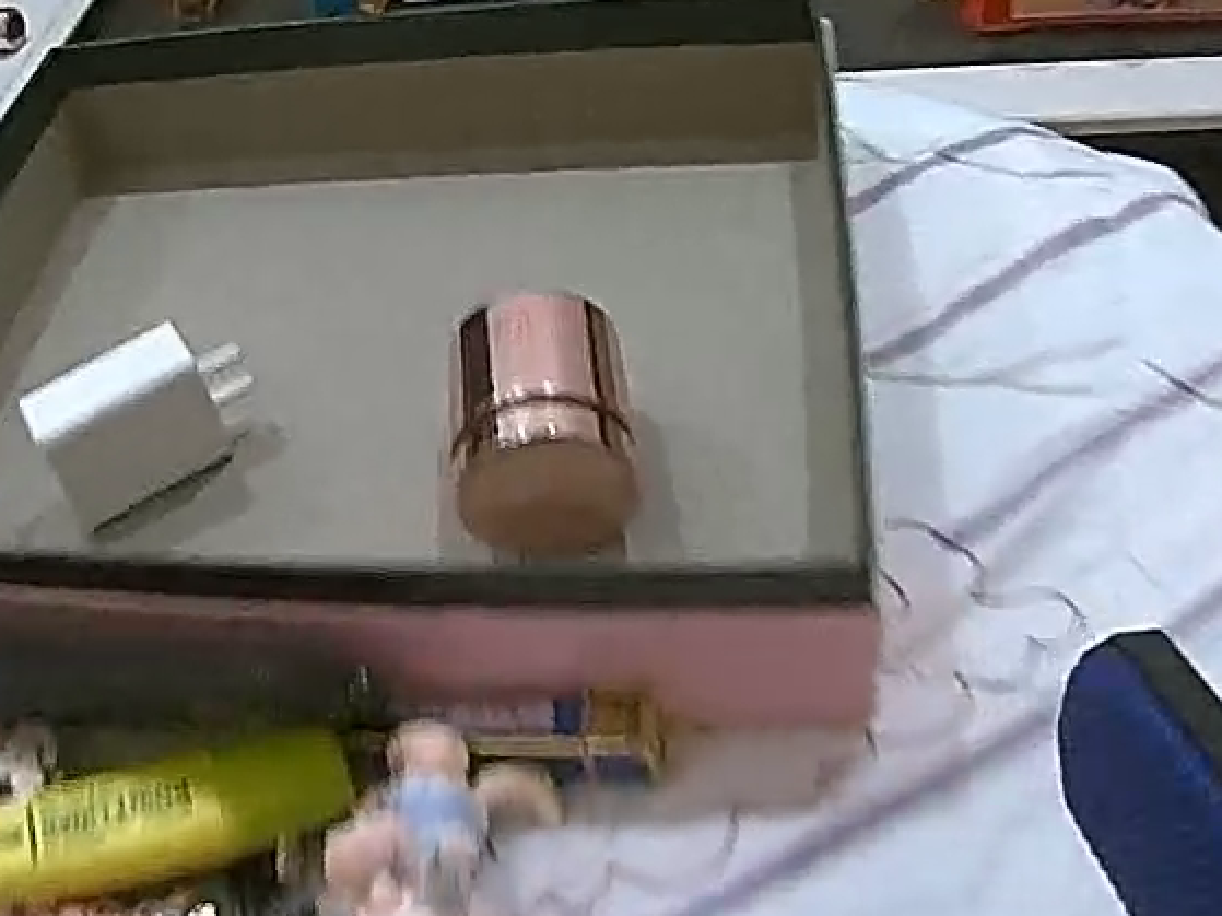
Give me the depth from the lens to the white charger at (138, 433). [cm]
36.2 centimetres
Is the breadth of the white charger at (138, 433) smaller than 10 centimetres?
yep
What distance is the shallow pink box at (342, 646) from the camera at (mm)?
289 millimetres
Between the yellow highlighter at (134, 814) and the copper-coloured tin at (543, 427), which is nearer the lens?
the yellow highlighter
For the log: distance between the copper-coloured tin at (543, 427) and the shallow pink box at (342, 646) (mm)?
69 millimetres
